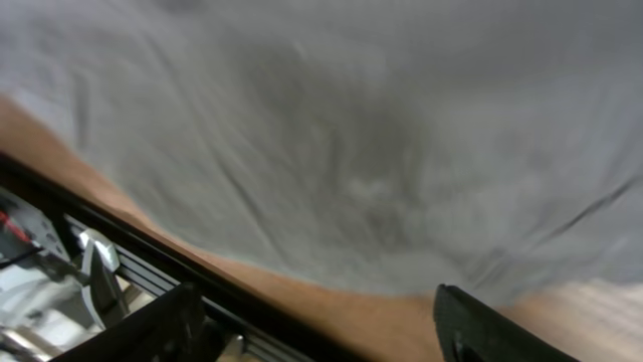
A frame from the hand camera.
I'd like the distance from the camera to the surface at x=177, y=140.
Somewhere near 16.8 cm.
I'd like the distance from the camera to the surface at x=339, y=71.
Somewhere near 11.0 cm.
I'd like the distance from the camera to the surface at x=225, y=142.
Somewhere near 15.4 cm.
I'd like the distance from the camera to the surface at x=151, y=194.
Somewhere near 21.2 cm.
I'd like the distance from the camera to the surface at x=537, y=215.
Somewhere near 11.1 cm.
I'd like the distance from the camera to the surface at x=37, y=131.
Somewhere near 22.7 cm.
